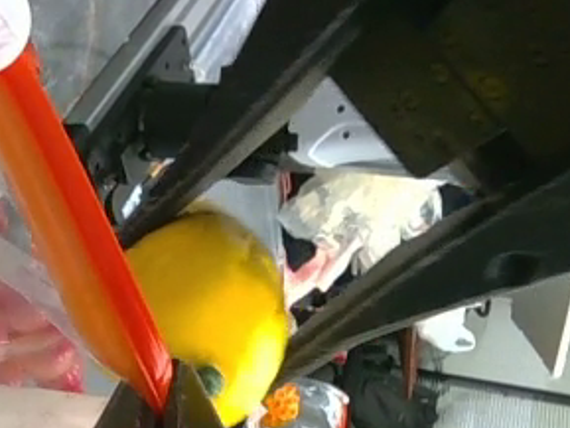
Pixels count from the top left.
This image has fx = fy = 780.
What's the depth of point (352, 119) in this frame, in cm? Roughly 55.2 cm from the viewpoint.
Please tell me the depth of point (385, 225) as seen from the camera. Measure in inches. Approximately 41.1 in.
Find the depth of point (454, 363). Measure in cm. Its depth is about 432.0 cm.
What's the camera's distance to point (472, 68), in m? 0.174 m.
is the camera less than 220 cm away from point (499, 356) no
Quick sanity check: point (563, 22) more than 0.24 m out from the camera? no
